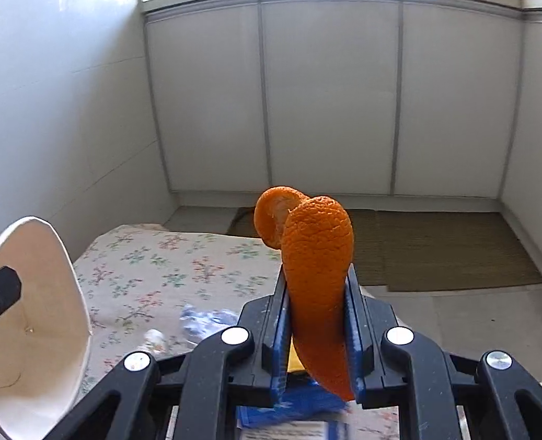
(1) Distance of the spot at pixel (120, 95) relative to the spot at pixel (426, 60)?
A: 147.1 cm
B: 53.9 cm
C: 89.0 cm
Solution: C
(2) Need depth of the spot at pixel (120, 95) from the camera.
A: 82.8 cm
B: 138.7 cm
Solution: A
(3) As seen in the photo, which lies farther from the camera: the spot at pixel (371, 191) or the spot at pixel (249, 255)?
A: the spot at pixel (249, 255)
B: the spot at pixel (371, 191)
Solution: B
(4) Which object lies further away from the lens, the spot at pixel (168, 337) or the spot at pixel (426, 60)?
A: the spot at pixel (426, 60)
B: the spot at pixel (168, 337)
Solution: A
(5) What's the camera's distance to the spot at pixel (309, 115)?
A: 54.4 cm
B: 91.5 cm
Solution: B
